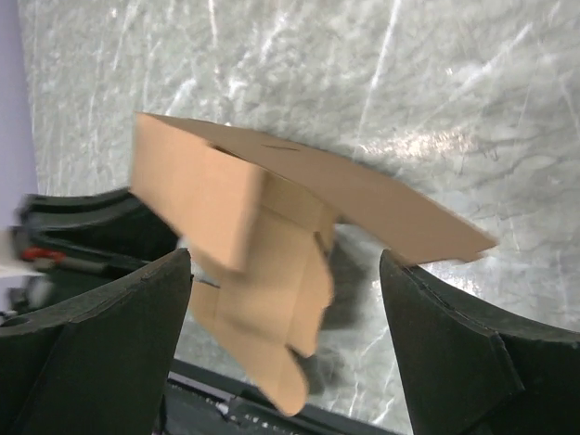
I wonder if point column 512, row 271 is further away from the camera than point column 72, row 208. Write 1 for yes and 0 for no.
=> 0
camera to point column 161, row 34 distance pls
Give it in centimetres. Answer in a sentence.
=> It's 40.0 centimeters away.
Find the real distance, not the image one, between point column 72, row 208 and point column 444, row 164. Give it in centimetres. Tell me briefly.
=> Around 25.9 centimeters, point to point.
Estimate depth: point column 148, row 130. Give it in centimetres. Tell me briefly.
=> Approximately 25.0 centimeters.
